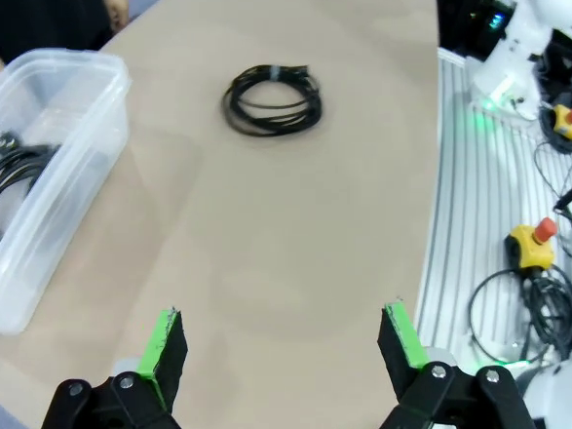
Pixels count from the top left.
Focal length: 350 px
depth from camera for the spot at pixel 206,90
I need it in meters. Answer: Approx. 0.491 m.
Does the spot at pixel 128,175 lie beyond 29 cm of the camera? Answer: Yes.
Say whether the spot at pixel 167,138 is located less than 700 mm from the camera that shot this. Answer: Yes.
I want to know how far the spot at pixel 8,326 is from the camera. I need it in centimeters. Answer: Approx. 25.9 cm.
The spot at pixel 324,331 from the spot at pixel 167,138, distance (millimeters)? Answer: Approx. 308 mm.
